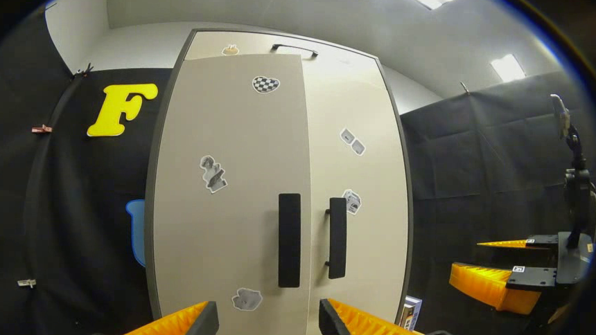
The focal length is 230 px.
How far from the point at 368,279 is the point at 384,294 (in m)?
0.07

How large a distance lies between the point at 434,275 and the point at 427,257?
0.479ft

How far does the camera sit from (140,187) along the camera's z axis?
68.7cm

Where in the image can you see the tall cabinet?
(279, 216)

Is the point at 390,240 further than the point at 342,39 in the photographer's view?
No

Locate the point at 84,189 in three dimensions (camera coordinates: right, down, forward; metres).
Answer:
(-0.798, 0.057, 0.542)

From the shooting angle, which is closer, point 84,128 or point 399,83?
point 84,128

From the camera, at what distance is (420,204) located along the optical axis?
4.130 ft

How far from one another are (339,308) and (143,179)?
2.803 ft

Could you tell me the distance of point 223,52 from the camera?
17.88 inches

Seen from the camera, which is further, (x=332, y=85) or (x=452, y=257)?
(x=452, y=257)

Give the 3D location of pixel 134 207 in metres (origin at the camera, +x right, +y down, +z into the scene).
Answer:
(-0.612, 0.153, 0.653)

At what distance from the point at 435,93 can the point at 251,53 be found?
13.117 ft

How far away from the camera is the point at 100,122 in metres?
0.63

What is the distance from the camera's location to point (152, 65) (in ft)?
2.75

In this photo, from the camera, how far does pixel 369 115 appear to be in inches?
18.94

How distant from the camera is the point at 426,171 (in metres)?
1.26

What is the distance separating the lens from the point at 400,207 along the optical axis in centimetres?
42.7
